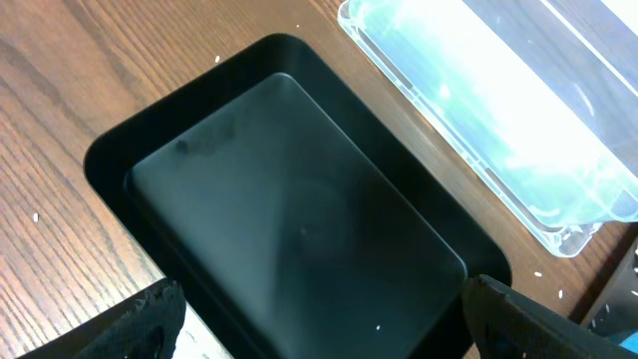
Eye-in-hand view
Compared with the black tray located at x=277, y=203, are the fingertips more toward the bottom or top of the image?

Bottom.

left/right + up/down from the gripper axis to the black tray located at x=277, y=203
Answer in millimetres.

34 mm left, 58 mm down.

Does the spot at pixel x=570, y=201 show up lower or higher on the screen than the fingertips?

Higher.

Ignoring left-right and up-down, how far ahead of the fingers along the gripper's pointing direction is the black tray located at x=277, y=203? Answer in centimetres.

15.2 cm.

